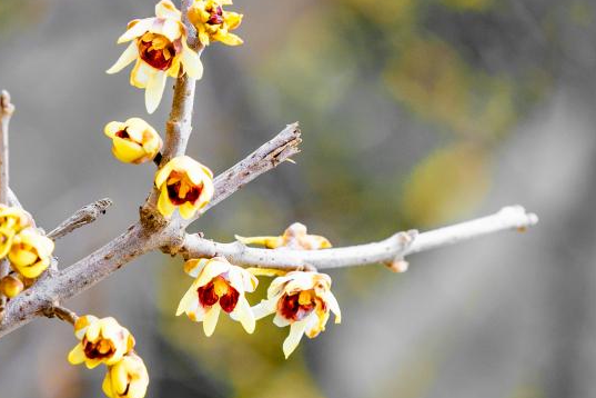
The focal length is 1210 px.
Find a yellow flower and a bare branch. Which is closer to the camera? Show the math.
Yellow flower: pixel (158, 52), depth ≈ 26.3 cm
Bare branch: pixel (355, 252), depth ≈ 31.0 cm
Compare the depths: 26.3 < 31.0
Closer to the camera: yellow flower
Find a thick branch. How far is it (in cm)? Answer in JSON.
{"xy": [94, 264], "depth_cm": 27.5}
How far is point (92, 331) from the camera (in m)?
0.26
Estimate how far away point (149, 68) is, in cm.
26.7
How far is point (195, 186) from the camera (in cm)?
25.8
